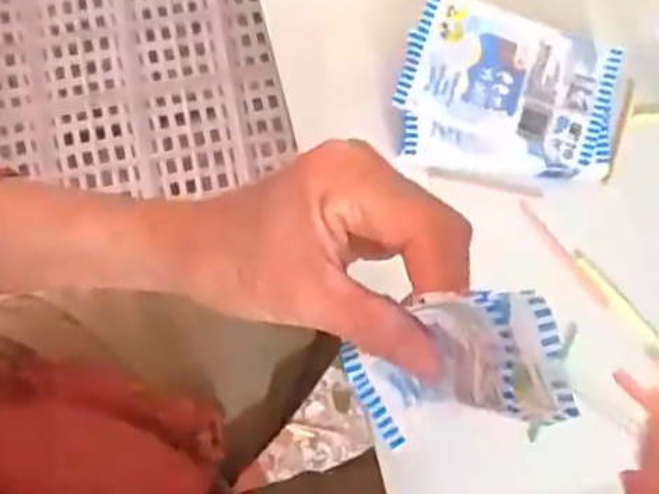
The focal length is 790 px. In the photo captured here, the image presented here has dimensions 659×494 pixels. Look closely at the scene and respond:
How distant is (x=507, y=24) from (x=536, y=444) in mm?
212

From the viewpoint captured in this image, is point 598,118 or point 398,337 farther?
point 598,118

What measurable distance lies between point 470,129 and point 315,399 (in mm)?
698

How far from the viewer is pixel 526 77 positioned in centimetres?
39.9

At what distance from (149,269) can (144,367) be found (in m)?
0.26

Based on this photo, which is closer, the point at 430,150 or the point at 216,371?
the point at 430,150

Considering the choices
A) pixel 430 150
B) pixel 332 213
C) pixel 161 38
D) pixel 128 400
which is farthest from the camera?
pixel 161 38

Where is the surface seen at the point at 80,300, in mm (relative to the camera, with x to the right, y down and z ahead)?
(-169, 36, 547)

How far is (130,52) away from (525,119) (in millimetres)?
509

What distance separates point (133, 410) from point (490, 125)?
0.26 meters

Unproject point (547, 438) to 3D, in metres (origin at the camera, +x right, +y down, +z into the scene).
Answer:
(0.105, 0.092, 0.376)

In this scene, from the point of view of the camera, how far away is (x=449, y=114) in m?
0.40

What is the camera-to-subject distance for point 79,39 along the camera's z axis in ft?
2.61

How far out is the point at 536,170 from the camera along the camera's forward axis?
0.40 meters

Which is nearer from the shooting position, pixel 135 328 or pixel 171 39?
pixel 135 328

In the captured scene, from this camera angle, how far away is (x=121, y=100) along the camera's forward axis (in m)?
0.79

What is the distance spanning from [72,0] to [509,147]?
0.58 meters

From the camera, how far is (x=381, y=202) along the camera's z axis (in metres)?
0.27

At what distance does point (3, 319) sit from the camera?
52.0cm

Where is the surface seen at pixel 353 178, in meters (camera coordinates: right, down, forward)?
(0.008, -0.024, 0.273)

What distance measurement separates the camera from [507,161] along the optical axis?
39.7cm

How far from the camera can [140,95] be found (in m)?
0.79

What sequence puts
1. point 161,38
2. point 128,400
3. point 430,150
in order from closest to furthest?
1. point 430,150
2. point 128,400
3. point 161,38
